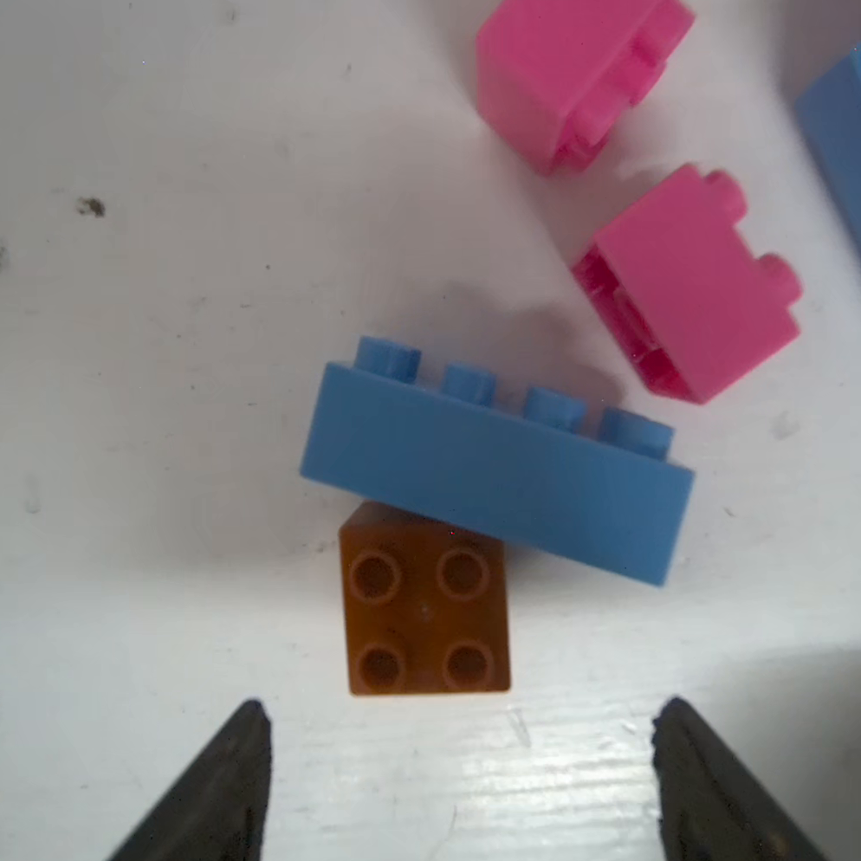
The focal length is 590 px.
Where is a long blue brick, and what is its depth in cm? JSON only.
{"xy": [424, 449], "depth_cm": 9.8}
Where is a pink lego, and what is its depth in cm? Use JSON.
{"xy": [574, 45], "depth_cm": 9.3}
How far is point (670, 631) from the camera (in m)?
0.128
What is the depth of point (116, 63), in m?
0.128
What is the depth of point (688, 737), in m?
0.083
